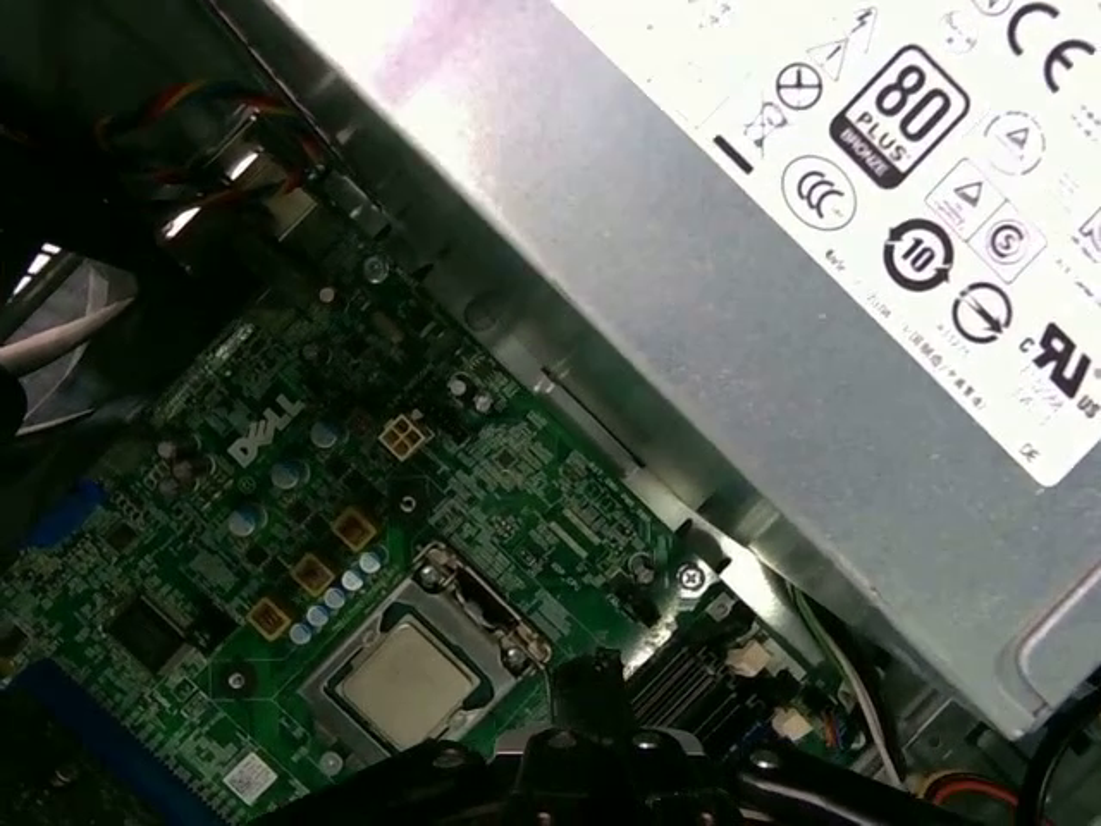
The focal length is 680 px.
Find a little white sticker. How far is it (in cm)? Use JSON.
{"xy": [250, 778], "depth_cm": 20.8}
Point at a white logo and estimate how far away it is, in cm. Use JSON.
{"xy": [262, 431], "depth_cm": 20.5}
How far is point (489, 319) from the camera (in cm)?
21.0
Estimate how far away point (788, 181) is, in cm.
6.4
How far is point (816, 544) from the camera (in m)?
0.066
